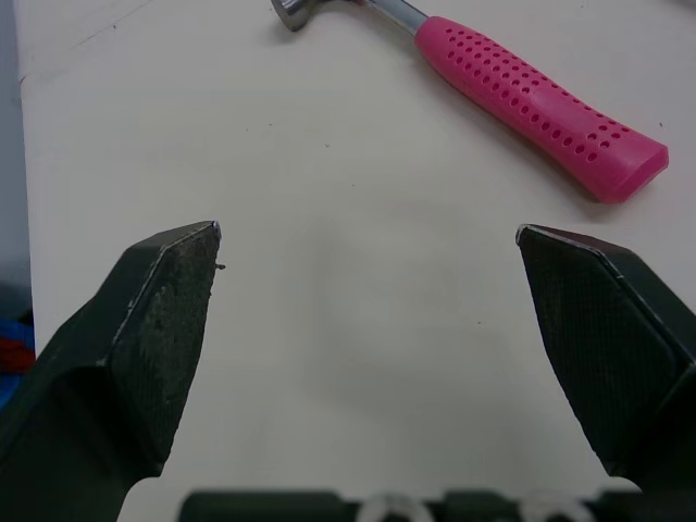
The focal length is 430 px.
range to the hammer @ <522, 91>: 16 centimeters.
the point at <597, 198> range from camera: 15 centimeters.
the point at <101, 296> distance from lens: 6 centimeters.
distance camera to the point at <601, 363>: 7 centimeters.
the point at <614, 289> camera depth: 7 centimeters.
